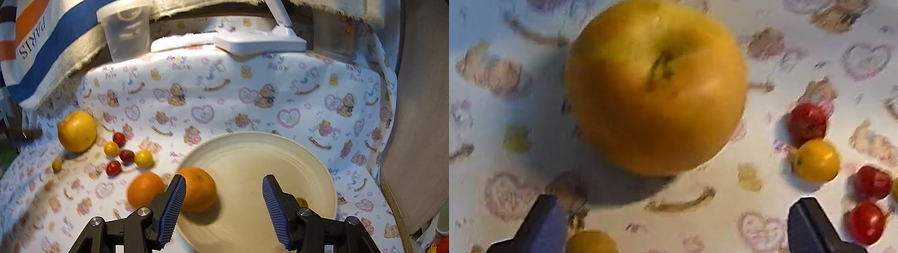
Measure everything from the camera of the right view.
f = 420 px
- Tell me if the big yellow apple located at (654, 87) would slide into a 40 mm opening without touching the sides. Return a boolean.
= False
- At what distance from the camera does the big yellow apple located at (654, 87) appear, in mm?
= 162
